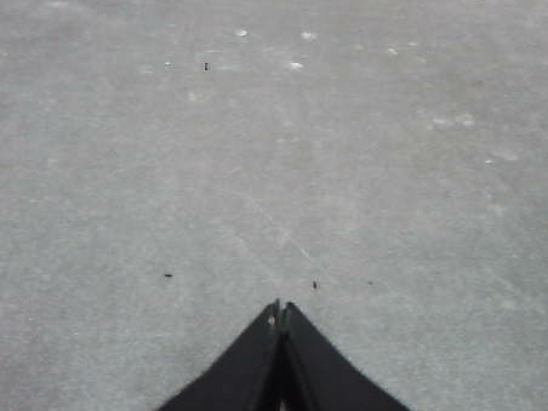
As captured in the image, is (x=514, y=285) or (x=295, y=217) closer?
(x=514, y=285)

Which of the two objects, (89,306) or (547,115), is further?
(547,115)

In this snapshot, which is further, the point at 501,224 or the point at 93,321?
the point at 501,224

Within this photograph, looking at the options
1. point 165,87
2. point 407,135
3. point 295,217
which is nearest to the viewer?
point 295,217

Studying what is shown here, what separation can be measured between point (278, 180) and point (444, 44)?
0.294 m

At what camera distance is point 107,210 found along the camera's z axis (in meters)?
0.306

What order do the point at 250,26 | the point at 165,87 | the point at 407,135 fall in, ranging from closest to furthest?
1. the point at 407,135
2. the point at 165,87
3. the point at 250,26

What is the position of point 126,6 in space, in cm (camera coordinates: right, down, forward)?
(-14.9, -20.1, 56.3)

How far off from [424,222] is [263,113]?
152 millimetres

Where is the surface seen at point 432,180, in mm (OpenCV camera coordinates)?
(101, -16, 350)

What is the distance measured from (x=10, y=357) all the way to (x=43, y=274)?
0.047 metres

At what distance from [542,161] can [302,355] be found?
1.085ft

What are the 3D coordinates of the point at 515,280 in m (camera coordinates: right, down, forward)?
(0.124, 0.039, 0.281)

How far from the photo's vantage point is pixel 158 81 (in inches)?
17.11

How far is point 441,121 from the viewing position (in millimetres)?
411

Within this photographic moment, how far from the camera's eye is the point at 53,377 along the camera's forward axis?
0.222m

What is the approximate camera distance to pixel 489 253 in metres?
0.296

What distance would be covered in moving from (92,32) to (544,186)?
1.305 ft

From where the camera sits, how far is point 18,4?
1.803 feet

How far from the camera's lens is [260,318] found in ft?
0.395

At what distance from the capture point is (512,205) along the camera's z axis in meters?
0.333

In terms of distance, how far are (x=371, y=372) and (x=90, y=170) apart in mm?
206

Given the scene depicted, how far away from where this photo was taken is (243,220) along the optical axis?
0.307m
